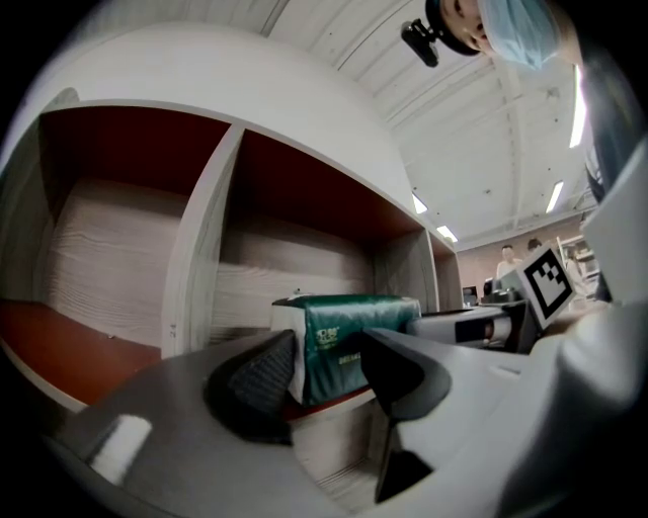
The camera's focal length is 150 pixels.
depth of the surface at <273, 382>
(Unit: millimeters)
65 mm from the camera.
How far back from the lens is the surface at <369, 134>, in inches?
About 21.8 in.
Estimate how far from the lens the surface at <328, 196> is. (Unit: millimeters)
Around 184 mm.
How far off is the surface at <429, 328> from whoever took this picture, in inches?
Close to 4.8 in.
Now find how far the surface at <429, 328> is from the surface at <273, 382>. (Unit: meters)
Roughly 0.139 m.
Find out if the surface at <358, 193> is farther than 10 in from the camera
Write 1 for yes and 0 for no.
0
